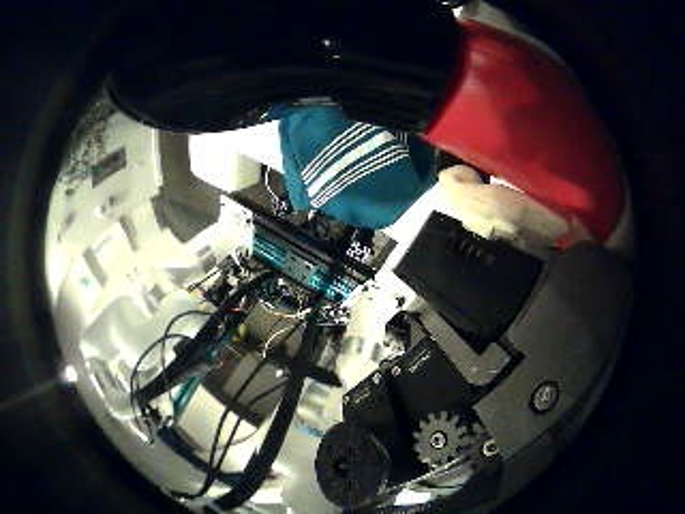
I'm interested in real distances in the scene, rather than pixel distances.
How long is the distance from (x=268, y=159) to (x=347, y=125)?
10.60 inches

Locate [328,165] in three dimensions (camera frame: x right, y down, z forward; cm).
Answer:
(-1.9, -13.3, 22.7)

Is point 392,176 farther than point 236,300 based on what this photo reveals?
No

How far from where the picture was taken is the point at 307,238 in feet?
1.313

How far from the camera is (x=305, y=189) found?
0.276 meters

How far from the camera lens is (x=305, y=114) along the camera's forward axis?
0.556 ft

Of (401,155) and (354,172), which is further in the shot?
(354,172)

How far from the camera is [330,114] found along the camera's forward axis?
0.535 ft

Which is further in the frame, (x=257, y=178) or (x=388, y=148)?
(x=257, y=178)

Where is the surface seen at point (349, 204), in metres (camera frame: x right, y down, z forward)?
(0.016, -0.085, 0.274)

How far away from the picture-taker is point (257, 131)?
0.312 metres

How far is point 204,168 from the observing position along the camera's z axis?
81.2cm

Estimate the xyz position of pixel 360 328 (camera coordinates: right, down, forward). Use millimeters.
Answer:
(46, 174, 350)

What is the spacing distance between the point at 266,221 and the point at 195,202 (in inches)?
92.14

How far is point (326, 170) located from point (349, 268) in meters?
0.236

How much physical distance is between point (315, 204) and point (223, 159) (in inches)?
36.05

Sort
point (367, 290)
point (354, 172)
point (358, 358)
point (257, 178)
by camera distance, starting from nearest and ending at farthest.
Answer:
point (354, 172) < point (358, 358) < point (367, 290) < point (257, 178)

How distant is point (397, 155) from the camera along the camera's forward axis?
17.8 cm

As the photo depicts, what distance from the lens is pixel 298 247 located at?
1.329ft

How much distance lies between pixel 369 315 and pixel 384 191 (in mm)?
277

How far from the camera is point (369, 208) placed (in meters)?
0.264

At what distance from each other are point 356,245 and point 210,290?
0.535 m

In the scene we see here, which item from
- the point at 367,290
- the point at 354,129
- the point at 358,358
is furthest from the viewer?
the point at 367,290
